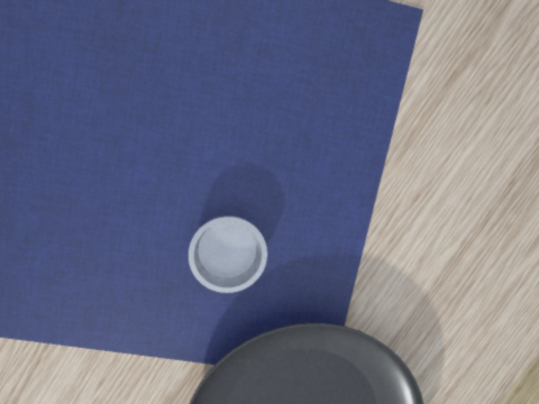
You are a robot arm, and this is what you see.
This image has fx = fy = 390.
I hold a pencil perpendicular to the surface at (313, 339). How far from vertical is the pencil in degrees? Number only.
22
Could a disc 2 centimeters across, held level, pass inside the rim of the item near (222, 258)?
yes
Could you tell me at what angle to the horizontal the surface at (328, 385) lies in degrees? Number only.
0
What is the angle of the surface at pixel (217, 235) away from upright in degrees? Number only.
90
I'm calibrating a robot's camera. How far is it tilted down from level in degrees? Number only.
77
